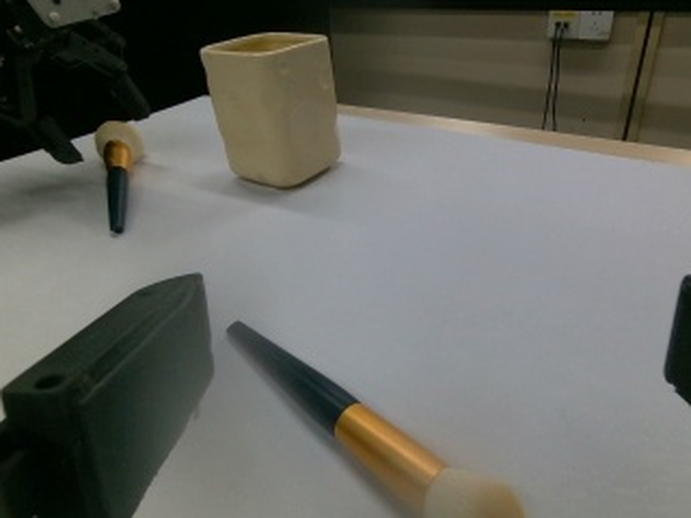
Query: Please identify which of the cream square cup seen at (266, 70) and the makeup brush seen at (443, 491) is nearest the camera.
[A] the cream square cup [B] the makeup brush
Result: B
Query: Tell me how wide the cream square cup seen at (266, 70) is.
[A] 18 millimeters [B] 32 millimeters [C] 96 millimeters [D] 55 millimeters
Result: C
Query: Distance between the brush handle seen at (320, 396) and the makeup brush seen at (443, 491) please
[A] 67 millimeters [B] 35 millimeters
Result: A
